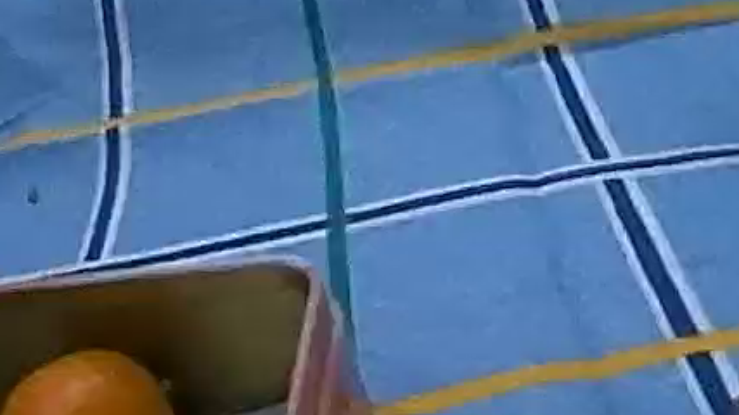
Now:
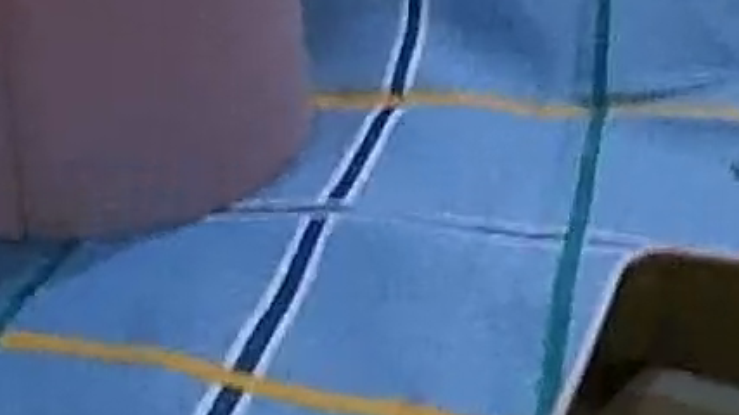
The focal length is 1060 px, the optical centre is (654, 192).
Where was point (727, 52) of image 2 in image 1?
[40, 77]
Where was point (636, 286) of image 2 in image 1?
out of view
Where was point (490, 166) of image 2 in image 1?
out of view
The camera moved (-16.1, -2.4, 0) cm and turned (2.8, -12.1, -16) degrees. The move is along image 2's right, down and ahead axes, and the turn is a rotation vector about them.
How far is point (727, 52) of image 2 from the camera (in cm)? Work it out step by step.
Match in image 1: (40, 77)
Lens distortion: too large to triangulate
Estimated depth ≈ 38.2 cm
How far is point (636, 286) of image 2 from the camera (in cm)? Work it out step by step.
Match in image 1: out of view, so can't triangulate
Estimated depth ≈ 22.5 cm
